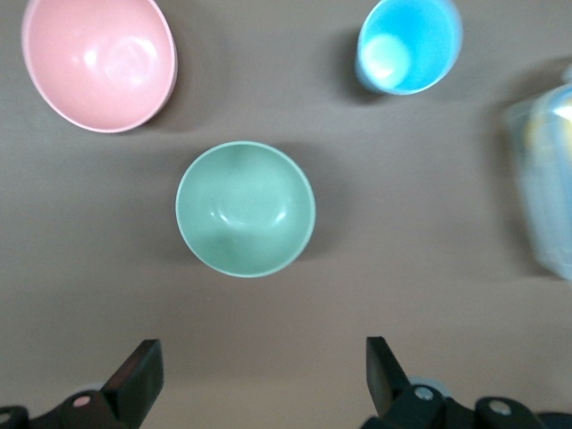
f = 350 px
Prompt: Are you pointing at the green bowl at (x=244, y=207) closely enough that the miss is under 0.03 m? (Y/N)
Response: N.

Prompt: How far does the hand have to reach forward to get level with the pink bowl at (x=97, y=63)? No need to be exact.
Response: About 22 cm, forward only.

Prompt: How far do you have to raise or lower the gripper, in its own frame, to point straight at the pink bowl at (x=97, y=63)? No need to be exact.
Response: The gripper should go 19 cm up.

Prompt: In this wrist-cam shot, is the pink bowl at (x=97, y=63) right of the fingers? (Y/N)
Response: N.

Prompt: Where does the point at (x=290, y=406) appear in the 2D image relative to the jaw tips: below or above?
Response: In the 2D image, the point at (x=290, y=406) is below the jaw tips.

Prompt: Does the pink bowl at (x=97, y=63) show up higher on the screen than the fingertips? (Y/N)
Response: Y.

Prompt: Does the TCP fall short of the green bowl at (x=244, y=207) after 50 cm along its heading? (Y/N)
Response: N.

